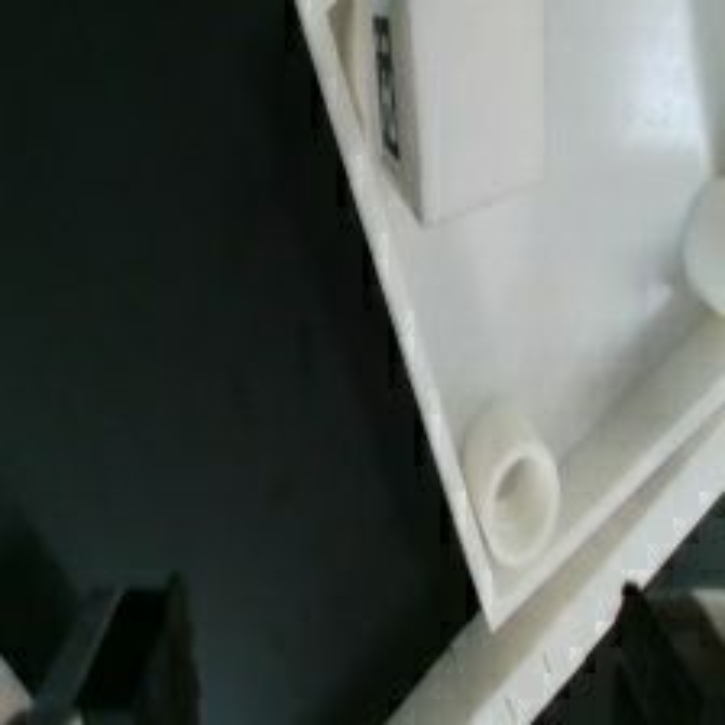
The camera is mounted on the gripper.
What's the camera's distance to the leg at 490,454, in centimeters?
21.7 cm.
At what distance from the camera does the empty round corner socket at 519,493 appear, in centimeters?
23.6 cm.
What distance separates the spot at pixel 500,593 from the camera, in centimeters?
22.4 cm.
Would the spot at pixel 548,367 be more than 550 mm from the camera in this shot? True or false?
False.
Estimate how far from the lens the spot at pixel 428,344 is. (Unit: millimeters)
222 mm.
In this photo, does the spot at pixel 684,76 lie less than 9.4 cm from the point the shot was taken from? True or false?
False.
